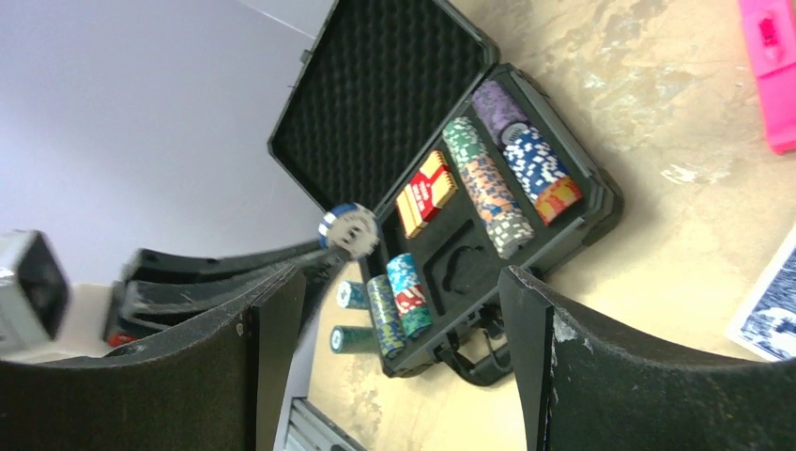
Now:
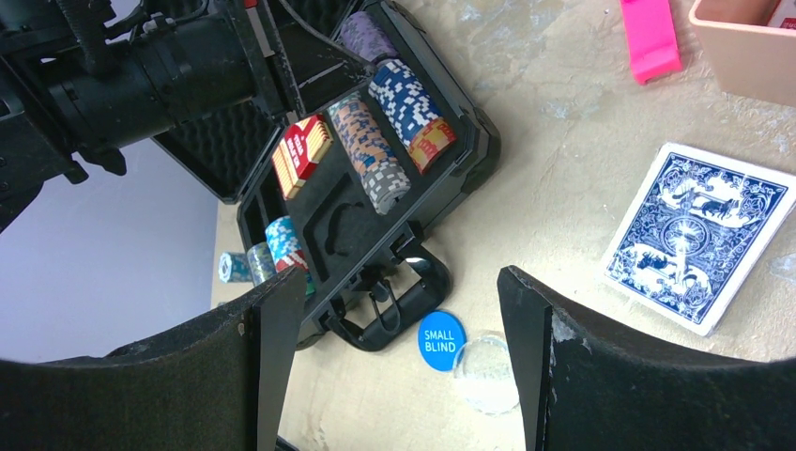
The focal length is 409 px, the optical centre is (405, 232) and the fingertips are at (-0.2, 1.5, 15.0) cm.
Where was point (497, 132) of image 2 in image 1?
[620, 191]
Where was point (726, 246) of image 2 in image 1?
out of view
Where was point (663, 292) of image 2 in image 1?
out of view
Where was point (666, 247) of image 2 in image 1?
out of view
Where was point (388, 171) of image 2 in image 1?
[514, 221]
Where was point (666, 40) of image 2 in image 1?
out of view
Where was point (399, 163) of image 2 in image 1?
[523, 213]
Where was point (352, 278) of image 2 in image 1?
[471, 315]
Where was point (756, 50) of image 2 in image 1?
out of view
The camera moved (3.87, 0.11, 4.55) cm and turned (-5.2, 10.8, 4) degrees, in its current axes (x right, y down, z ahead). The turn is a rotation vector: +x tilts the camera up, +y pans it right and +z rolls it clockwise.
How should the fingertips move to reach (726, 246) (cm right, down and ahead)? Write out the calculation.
Match in image 1: out of view, so can't triangulate
Depth by eye ~ 20.8 cm
Right of the camera ~ 16.6 cm
Down from the camera ~ 0.7 cm
From the fingertips = (right, down, depth) - fingertips = (16.6, 0.7, 20.8) - (-0.2, 1.5, 15.0) = (16.8, -0.8, 5.8) cm
If I closed now, would that point be between the fingertips? no
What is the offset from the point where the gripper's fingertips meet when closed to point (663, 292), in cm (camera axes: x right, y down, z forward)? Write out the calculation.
Match in image 1: out of view, so can't triangulate
Depth by eye ~ 22.6 cm
Right of the camera ~ 14.4 cm
Down from the camera ~ 3.4 cm
From the fingertips = (right, down, depth) - fingertips = (14.4, 3.4, 22.6) - (-0.2, 1.5, 15.0) = (14.6, 1.9, 7.6) cm
If I closed now, would that point be between the fingertips? no
